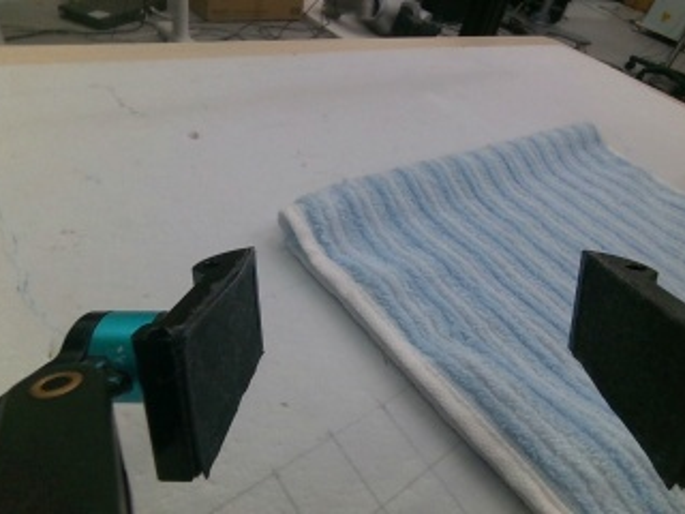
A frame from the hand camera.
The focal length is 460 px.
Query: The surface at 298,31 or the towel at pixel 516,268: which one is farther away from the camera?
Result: the surface at 298,31
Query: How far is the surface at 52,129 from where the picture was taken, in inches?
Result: 8.8 in
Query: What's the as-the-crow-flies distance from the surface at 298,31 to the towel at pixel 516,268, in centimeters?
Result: 226.3 cm
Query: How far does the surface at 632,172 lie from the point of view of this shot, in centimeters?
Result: 33.0 cm
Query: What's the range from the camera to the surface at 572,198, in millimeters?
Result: 280 mm
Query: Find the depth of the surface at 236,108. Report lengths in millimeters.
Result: 277 mm
